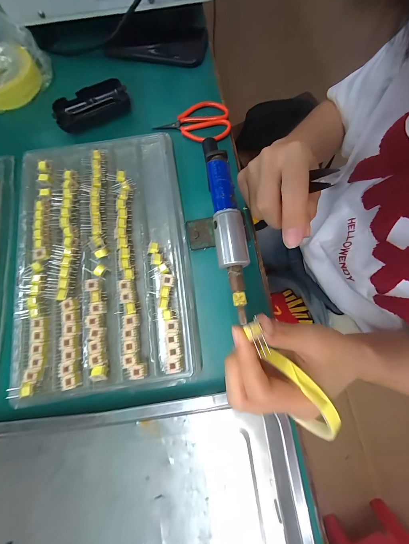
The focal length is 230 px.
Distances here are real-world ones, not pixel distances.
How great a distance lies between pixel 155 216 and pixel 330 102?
0.311m

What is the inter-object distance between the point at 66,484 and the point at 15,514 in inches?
2.27

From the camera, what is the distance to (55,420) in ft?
0.856

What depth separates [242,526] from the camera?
259mm

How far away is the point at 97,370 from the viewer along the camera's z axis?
268 mm

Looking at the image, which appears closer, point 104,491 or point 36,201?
point 104,491

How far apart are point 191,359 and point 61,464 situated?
18.0 centimetres

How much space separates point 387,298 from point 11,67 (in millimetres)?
600

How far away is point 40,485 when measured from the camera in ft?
0.908

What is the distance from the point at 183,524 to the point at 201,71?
613mm

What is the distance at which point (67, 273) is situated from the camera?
0.285 metres

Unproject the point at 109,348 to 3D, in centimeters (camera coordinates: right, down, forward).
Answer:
(-11.2, 8.7, 29.0)

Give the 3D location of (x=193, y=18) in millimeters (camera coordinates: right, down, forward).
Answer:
(-20, -441, 361)

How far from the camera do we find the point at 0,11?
309 millimetres

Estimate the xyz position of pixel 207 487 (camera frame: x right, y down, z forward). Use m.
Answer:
(0.004, 0.219, 0.266)

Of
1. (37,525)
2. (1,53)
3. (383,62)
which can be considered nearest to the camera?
(383,62)

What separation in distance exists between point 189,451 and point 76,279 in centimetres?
23.3

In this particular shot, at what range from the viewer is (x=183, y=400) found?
0.257 meters

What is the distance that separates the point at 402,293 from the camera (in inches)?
10.55

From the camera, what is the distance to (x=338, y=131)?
1.034ft

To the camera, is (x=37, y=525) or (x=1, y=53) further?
(x=1, y=53)

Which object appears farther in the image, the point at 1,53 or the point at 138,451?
the point at 1,53

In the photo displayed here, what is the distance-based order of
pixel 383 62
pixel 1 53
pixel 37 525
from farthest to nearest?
pixel 1 53
pixel 37 525
pixel 383 62
